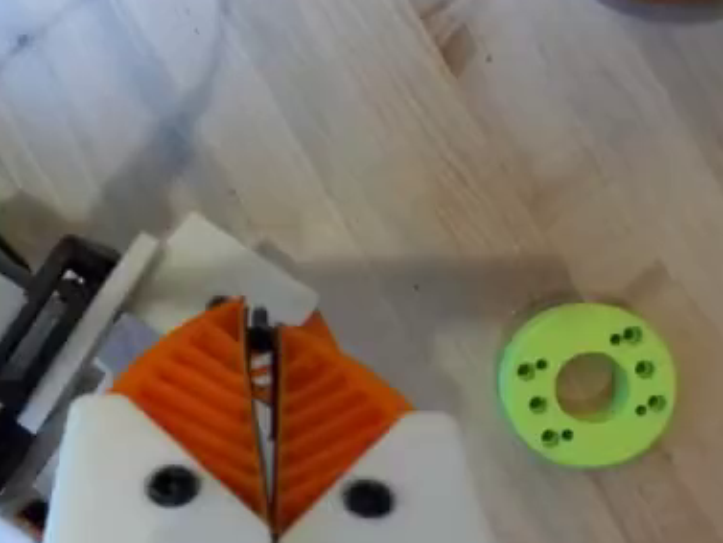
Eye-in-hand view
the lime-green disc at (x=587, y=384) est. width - 4 inches.
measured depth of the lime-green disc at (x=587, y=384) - 15 inches.
